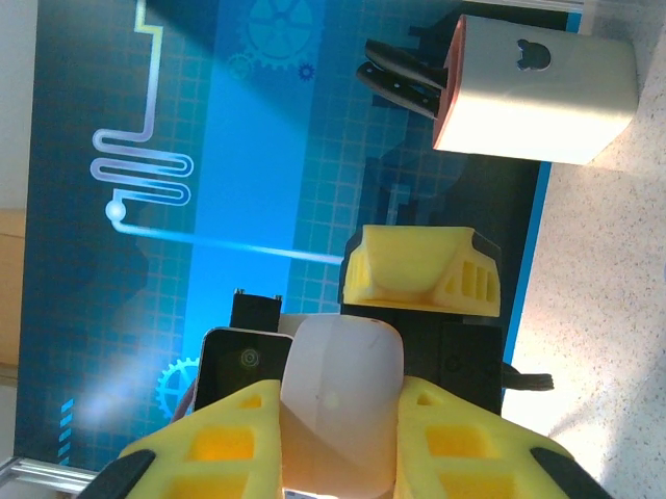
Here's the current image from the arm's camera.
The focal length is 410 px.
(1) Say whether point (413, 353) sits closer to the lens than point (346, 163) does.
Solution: yes
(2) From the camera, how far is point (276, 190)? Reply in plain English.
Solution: From the lens, point (276, 190) is about 75 centimeters away.
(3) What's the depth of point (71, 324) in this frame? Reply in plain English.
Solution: From the look of it, point (71, 324) is 81 centimeters from the camera.
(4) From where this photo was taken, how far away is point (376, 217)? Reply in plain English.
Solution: Point (376, 217) has a depth from the camera of 74 centimeters.
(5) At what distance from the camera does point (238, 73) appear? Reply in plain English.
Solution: The z-distance from the camera to point (238, 73) is 74 centimeters.
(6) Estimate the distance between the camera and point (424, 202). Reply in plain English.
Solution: The depth at point (424, 202) is 73 centimeters.
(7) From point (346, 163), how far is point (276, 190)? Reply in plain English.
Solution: The real-world distance between point (346, 163) and point (276, 190) is approximately 14 centimeters.
